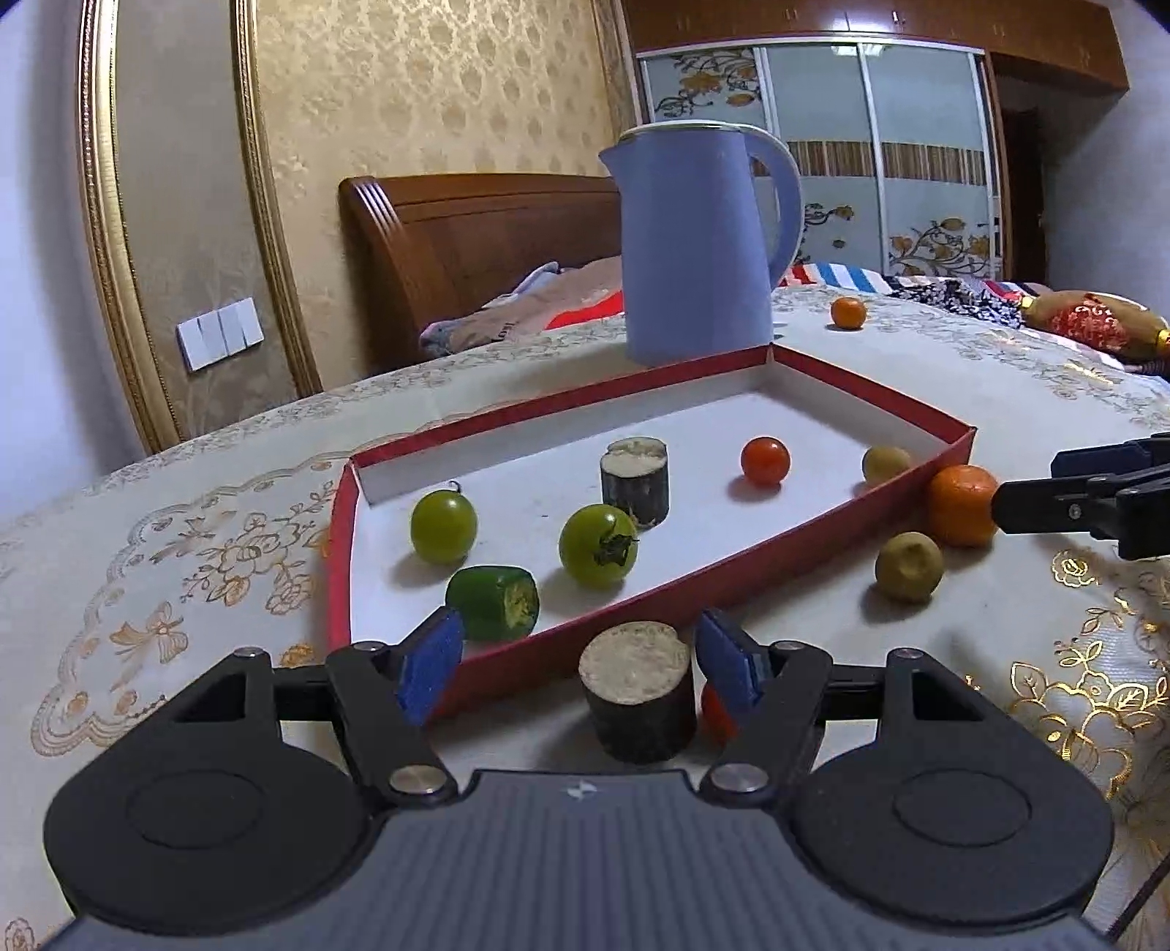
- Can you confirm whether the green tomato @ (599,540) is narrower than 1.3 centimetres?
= No.
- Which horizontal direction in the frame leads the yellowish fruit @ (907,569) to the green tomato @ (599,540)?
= left
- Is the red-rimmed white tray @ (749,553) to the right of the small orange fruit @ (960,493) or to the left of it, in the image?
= left
